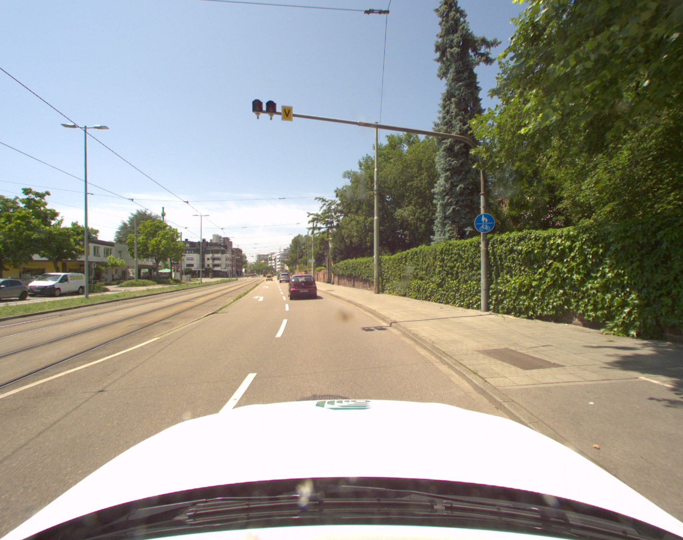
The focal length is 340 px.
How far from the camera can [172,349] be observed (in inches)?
276

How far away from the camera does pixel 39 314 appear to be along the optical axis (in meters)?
13.3

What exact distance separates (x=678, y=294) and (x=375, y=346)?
5.24 m

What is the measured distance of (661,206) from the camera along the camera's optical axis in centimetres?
1159

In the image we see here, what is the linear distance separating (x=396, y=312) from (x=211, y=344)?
20.5 feet

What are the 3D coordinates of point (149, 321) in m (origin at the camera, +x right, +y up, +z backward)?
(-6.69, -1.77, -11.69)

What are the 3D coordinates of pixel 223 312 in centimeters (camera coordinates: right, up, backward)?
(-521, -185, -1486)

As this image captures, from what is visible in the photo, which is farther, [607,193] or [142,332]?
[607,193]

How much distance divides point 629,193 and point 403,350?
8996 millimetres

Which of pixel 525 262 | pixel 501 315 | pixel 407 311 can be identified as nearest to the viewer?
pixel 525 262

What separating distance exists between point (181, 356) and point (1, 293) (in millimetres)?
24100

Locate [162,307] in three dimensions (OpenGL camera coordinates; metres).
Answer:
(-8.99, -1.86, -16.81)

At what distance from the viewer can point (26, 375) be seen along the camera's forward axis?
17.6 feet

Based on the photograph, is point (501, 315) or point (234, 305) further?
point (234, 305)

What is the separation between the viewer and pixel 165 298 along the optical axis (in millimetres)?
24106

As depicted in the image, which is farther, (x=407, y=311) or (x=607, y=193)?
(x=607, y=193)

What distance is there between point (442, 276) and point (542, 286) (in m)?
5.05

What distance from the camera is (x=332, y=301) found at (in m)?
17.9

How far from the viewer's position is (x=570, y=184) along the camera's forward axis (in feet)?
59.2

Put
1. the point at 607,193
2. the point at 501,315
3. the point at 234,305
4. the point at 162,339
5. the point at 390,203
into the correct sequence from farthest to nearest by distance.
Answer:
the point at 390,203 > the point at 234,305 > the point at 607,193 > the point at 501,315 > the point at 162,339

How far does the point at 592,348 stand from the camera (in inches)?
225

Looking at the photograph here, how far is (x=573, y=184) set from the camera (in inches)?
720

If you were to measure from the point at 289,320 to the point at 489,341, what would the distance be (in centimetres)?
632
